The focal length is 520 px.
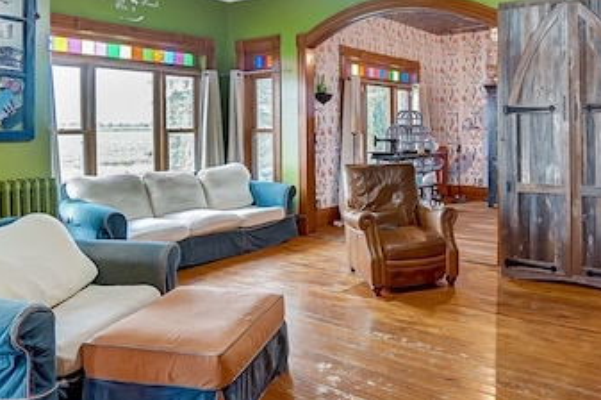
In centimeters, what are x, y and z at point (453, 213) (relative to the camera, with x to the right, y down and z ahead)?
(128, 11, 417)

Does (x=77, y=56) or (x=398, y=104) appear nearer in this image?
(x=77, y=56)

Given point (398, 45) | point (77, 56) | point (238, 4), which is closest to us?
point (77, 56)

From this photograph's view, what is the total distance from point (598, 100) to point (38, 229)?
3.74 metres

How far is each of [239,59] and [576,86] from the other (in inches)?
166

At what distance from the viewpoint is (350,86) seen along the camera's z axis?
23.2 feet

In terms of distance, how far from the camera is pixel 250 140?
679 cm

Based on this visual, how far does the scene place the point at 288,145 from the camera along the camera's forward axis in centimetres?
630

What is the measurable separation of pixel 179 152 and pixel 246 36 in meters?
1.64

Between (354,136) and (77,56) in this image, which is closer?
(77,56)

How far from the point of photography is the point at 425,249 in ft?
13.1

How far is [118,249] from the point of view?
3195 mm

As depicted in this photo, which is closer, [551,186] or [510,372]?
[510,372]

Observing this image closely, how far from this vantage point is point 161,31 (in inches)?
235

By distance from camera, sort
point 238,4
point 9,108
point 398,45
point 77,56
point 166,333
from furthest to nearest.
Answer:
point 398,45 > point 238,4 > point 77,56 > point 9,108 > point 166,333

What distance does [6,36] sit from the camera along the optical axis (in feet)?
12.3

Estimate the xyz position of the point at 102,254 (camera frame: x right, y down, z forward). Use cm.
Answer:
(-106, 28, 319)

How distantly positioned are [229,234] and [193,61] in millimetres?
2274

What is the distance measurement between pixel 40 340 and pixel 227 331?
675 mm

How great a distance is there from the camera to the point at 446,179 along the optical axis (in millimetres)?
8847

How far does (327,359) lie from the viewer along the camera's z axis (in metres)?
3.05

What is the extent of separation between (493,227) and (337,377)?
4.18m

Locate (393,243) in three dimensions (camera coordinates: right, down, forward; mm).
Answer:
(739, 331, 4019)
